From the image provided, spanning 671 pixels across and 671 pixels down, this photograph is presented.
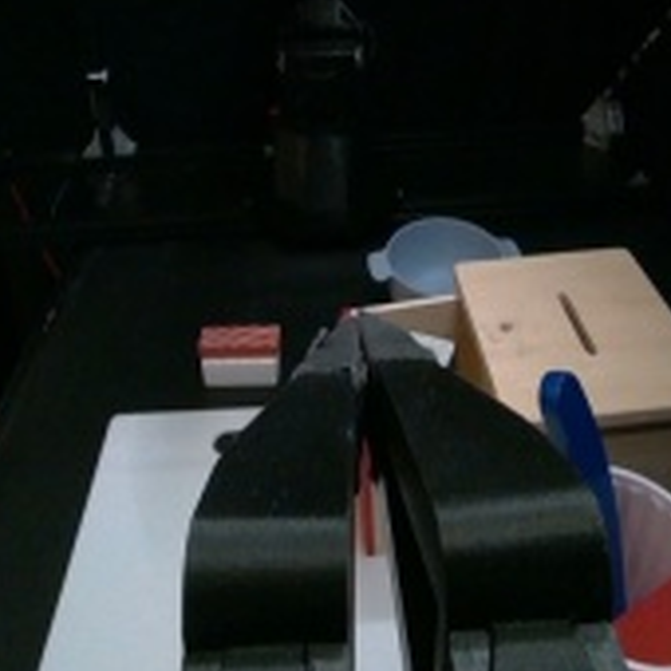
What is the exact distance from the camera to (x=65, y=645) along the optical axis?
41.7 centimetres

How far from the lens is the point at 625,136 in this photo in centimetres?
95.1

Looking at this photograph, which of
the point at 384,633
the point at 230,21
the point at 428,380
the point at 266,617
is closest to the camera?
the point at 266,617

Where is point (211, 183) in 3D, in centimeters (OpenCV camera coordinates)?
(-18.3, -16.8, 89.9)

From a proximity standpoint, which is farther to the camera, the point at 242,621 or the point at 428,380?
the point at 428,380

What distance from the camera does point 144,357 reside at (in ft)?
2.051

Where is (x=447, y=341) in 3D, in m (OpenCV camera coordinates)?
(0.095, 0.003, 0.524)

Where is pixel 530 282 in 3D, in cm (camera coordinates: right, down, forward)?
(15.6, -3.2, 49.2)

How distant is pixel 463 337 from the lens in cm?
49.0

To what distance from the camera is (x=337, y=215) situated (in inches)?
30.00

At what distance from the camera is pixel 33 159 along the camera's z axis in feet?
3.321

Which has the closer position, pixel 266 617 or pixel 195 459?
pixel 266 617

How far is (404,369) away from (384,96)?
37.34 inches

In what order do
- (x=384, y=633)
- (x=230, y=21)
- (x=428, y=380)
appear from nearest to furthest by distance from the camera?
1. (x=428, y=380)
2. (x=384, y=633)
3. (x=230, y=21)

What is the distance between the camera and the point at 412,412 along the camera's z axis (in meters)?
0.098

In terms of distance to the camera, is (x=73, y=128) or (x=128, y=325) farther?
(x=73, y=128)

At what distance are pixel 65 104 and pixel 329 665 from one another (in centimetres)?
108.4

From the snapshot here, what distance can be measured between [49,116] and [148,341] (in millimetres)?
546

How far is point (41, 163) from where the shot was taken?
100.5 cm

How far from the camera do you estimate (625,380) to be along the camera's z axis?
0.412 metres

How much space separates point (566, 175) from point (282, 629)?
35.88 inches

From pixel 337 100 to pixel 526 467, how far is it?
2.274 feet

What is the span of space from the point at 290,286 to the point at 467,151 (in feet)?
1.294
